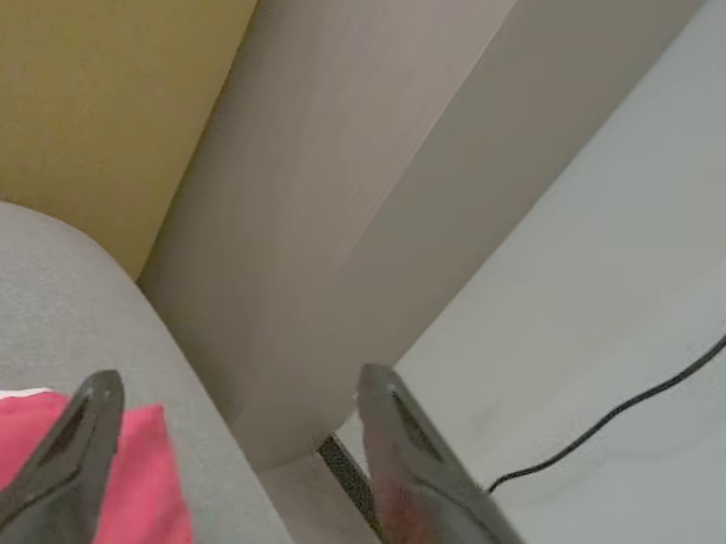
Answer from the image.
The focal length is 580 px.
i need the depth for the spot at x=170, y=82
46.7cm
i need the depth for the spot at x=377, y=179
45.9cm
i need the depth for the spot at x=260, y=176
52.8cm
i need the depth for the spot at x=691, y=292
56.7cm
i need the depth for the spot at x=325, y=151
48.6cm
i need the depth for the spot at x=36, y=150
41.9cm
